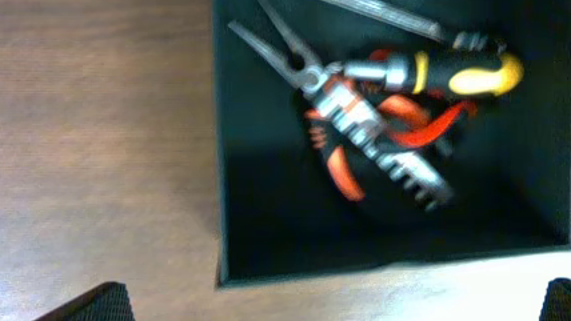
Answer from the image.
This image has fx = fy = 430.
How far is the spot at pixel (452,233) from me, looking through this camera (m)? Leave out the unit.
0.269
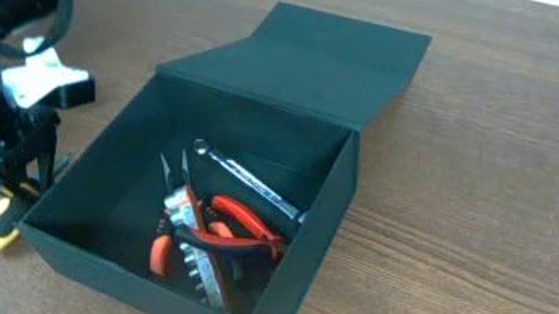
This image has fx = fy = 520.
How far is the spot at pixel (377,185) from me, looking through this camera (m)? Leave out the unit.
0.480
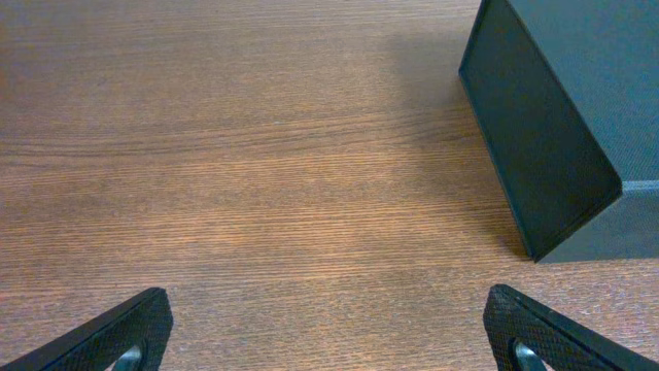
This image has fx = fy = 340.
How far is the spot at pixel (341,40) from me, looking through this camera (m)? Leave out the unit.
0.337
